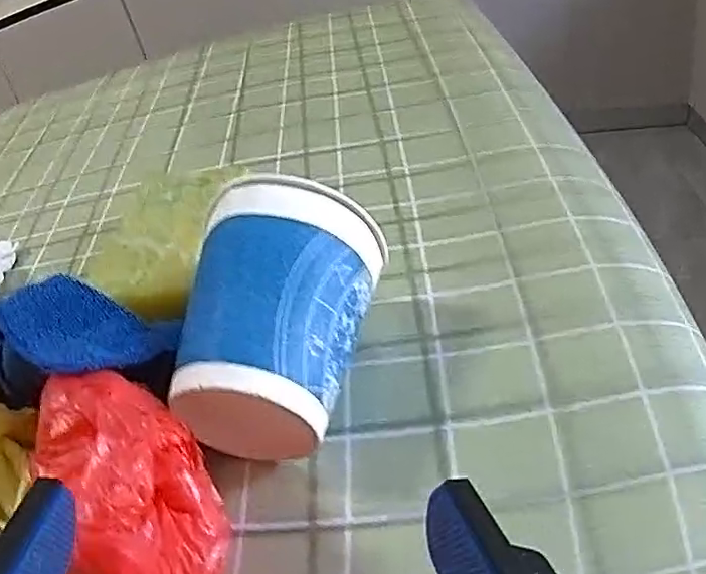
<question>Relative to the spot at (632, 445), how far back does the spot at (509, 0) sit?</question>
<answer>About 1.349 m further away.</answer>
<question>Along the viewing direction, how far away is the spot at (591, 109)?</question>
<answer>Somewhere near 1.782 m.</answer>
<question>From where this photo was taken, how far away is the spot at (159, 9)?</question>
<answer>1.474 m from the camera.</answer>
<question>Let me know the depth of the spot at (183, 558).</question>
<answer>0.148 m or so.</answer>
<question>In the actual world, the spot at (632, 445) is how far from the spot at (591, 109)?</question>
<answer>Looks like 1.823 m.</answer>
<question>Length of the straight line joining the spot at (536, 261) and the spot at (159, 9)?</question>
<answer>Around 1.525 m.</answer>
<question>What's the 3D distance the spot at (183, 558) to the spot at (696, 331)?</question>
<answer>They're about 0.217 m apart.</answer>
